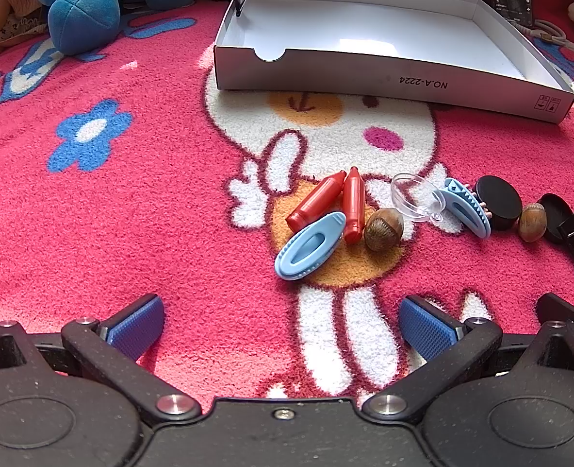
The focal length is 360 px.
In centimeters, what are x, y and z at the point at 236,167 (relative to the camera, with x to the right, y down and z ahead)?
(-2.8, -3.6, 19.8)

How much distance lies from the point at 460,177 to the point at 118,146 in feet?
0.707

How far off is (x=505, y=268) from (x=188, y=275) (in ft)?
0.527

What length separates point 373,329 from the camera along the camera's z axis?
0.477 feet

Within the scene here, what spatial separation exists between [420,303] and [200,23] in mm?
338

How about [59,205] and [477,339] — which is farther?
[59,205]

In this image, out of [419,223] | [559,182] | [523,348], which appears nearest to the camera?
[523,348]

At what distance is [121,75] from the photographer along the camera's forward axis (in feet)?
0.843

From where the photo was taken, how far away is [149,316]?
126 mm

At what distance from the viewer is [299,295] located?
154 millimetres

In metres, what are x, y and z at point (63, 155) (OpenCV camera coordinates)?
(-0.148, -0.049, 0.203)

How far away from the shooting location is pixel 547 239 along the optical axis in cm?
17.7

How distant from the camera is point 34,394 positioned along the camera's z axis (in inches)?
2.10

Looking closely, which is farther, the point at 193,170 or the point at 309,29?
the point at 309,29

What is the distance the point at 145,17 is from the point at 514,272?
0.431 metres

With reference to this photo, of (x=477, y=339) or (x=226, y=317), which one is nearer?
(x=477, y=339)

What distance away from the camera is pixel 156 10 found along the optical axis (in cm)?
35.8

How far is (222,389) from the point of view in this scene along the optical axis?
5.10 inches

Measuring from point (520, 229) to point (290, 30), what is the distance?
26.1cm

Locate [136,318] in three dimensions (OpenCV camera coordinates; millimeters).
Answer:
(-52, 30, 115)

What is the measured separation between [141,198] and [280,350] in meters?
0.109

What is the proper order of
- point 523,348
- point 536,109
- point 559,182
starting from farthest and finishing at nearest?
1. point 536,109
2. point 559,182
3. point 523,348

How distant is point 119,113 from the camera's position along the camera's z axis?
0.229 meters
